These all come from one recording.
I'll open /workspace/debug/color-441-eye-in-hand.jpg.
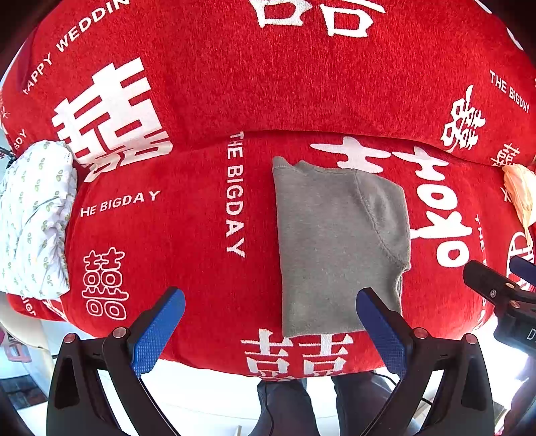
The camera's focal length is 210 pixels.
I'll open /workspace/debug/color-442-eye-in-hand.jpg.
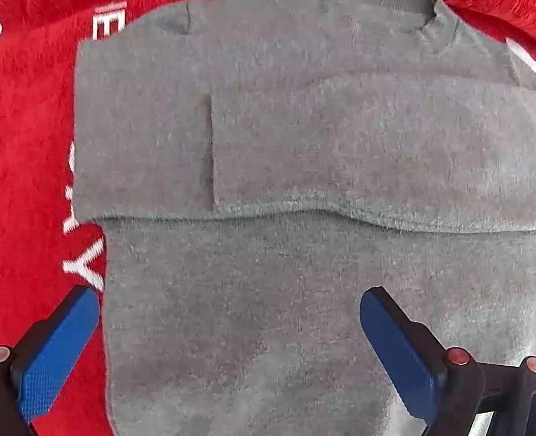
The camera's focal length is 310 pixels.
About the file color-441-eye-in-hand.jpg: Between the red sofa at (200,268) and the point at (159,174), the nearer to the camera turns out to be the red sofa at (200,268).
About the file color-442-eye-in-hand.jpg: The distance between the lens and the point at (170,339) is seventeen centimetres.
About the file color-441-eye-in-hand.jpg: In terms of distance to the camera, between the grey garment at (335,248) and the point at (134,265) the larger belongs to the point at (134,265).
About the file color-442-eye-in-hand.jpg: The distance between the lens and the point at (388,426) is seventeen centimetres.
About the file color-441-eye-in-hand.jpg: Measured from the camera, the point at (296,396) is thirty-four centimetres away.
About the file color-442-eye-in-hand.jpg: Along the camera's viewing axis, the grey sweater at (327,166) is eighteen centimetres out.
